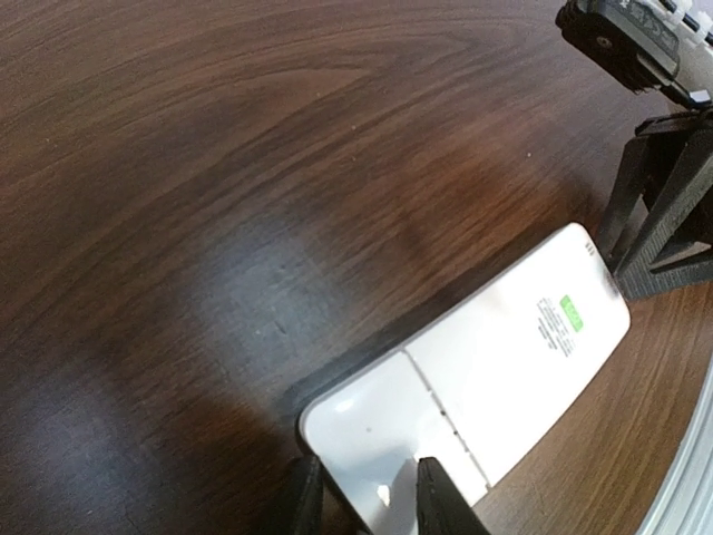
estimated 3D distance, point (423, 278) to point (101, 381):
11.3 centimeters
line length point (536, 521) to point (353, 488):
8.6 centimeters
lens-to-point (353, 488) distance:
9.0 centimeters
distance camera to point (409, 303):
12.8 centimeters
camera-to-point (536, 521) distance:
11.8 centimeters
